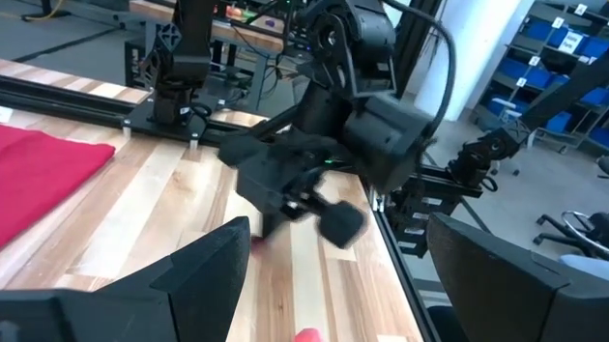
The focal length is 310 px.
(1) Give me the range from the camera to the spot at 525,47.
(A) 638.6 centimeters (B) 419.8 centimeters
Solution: B
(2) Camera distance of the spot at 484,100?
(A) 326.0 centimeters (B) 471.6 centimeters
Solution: B
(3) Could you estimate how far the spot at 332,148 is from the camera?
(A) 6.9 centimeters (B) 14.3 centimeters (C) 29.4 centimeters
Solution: C
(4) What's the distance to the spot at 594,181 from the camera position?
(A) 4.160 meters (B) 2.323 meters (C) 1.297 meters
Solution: A
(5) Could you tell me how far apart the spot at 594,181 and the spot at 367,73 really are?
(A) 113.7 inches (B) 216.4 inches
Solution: B
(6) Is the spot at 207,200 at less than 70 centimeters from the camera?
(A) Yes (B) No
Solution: A
